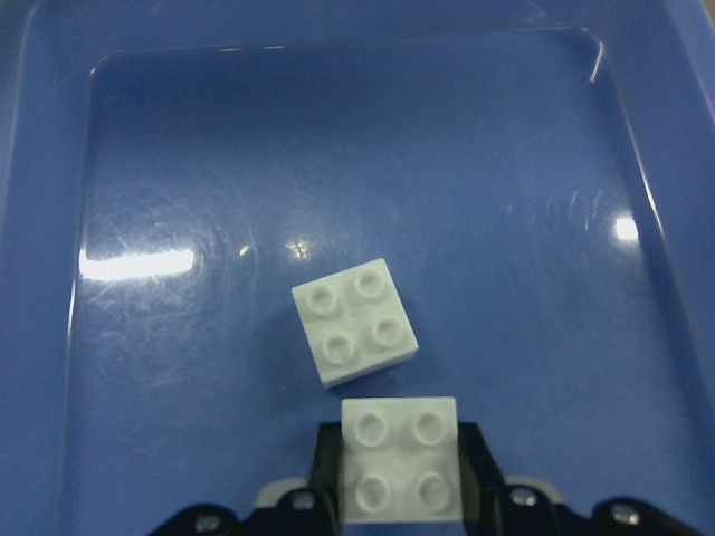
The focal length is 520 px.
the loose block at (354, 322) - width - 3.2 cm
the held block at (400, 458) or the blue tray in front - the held block
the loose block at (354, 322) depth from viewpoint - 16.6 cm
